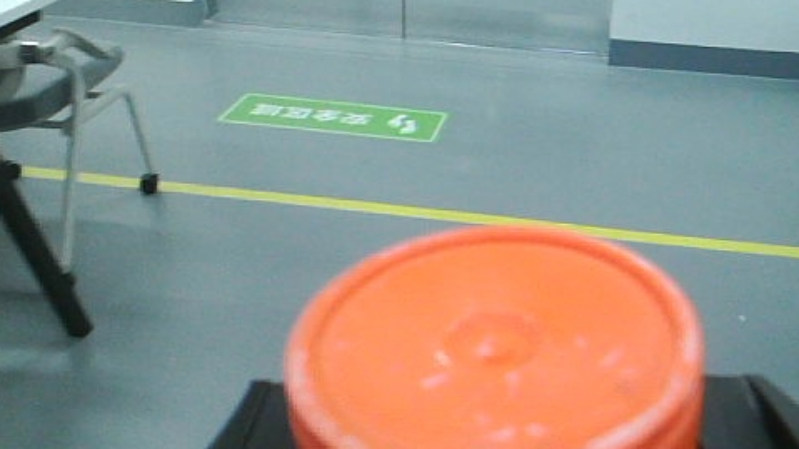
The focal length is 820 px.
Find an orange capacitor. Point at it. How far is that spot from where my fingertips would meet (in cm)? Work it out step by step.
Where the fingertips would meet: pixel (497, 410), depth ~ 12.0 cm
Orange capacitor: pixel (494, 371), depth ~ 8.6 cm
Ahead = object depth - fingertip depth = 8.6 - 12.0 = -3.4 cm
Right of the fingertips ~ 0.0 cm
Down from the fingertips ~ -1.3 cm
Straight-line distance = sqrt(ahead**2 + right**2 + down**2) = sqrt((-3.4)**2 + 0.0**2 + (-1.3)**2) = 3.6 cm
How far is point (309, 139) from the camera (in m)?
2.738
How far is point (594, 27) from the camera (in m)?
3.512
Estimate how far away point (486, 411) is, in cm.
8.1
